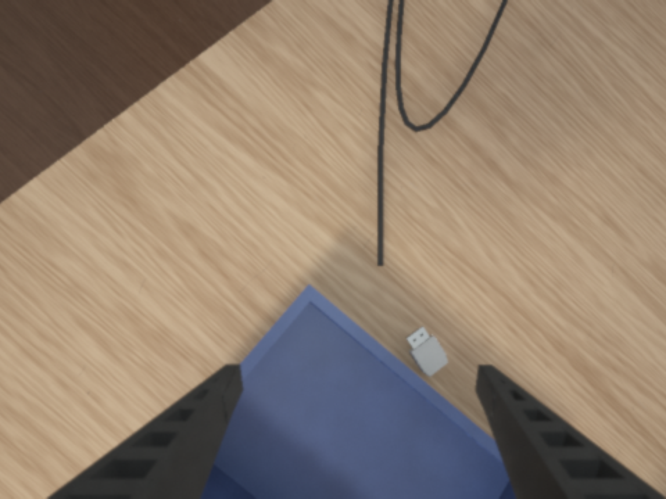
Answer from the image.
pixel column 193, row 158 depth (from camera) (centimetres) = 24.2
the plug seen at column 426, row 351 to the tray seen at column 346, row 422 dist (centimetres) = 6.9
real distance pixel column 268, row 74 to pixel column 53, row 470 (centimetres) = 27.4
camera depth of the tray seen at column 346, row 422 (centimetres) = 22.2
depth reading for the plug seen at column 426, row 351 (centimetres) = 23.0
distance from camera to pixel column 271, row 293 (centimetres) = 23.3
